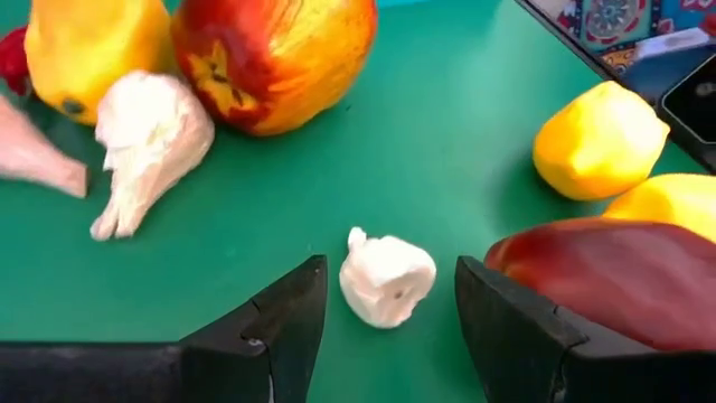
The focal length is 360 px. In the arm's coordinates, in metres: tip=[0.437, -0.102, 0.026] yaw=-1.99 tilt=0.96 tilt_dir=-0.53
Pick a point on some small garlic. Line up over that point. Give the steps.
Small garlic: at (385, 279)
Going straight down, the gripper lands at: (387, 282)
Error right in the picture ≈ 0.000 m
Error up in the picture ≈ 0.001 m
Picture right, in the arm's axes = (cos(yaw), sin(yaw)) = (cos(-1.99), sin(-1.99)) = (-0.407, -0.913)
Picture up, in the arm's axes = (-sin(yaw), cos(yaw)) = (0.913, -0.407)
Move = error right * picture right + error up * picture up = 0.000 * (-0.407, -0.913) + 0.001 * (0.913, -0.407) = (0.001, 0.000) m
Goal = tip + move = (0.437, -0.102) + (0.001, 0.000) = (0.438, -0.102) m
Length of the move = sqrt(0.001^2 + 0.000^2) = 0.001 m
Lined up before the move (within 0.02 m)? 0.001 < 0.02, so yes
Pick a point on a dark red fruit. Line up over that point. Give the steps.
Dark red fruit: at (615, 274)
Going straight down, the gripper lands at: (387, 282)
Error right in the picture ≈ 0.057 m
Error up in the picture ≈ -0.006 m (as if seen from straight overhead; perspective puts the point's pixel above the landing spot)
Picture right, in the arm's axes = (cos(yaw), sin(yaw)) = (cos(-1.99), sin(-1.99)) = (-0.407, -0.913)
Picture up, in the arm's axes = (-sin(yaw), cos(yaw)) = (0.913, -0.407)
Move = error right * picture right + error up * picture up = 0.057 * (-0.407, -0.913) + (-0.006) * (0.913, -0.407) = (-0.029, -0.050) m
Goal = tip + move = (0.437, -0.102) + (-0.029, -0.050) = (0.408, -0.152) m
Length of the move = sqrt((-0.029)^2 + (-0.050)^2) = 0.058 m
Lined up before the move (within 0.02 m)? 0.058 >= 0.02, so no
